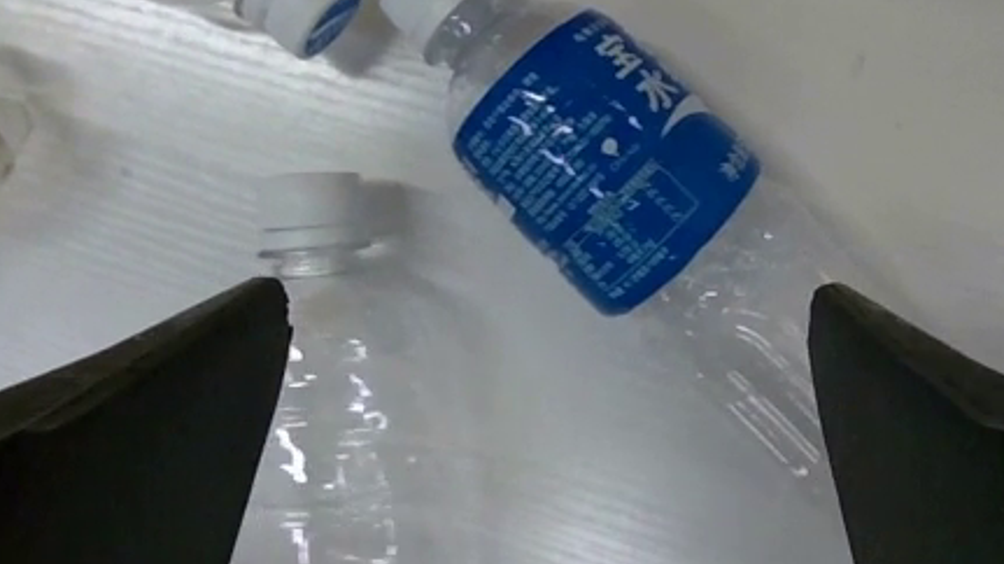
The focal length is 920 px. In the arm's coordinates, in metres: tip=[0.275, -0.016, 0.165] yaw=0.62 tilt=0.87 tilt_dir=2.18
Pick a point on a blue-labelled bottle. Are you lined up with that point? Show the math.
Blue-labelled bottle: pixel (609, 161)
Spot straight below the gripper: (557, 255)
Gap right in the image ≈ 0.013 m
Gap up in the image ≈ 0.025 m
Image right, in the arm's axes = (cos(yaw), sin(yaw)) = (cos(0.62), sin(0.62)) = (0.814, 0.581)
Image up, in the arm's axes = (-sin(yaw), cos(yaw)) = (-0.581, 0.814)
Move = gap right × image right + gap up × image up = 0.013 × (0.814, 0.581) + 0.025 × (-0.581, 0.814) = (-0.004, 0.028) m
Target = tip + move = (0.275, -0.016) + (-0.004, 0.028) = (0.271, 0.012) m
Length of the move = √((-0.004)² + 0.028²) = 0.028 m
Lined up (within 0.02 m)? 0.028 ≥ 0.02, so no
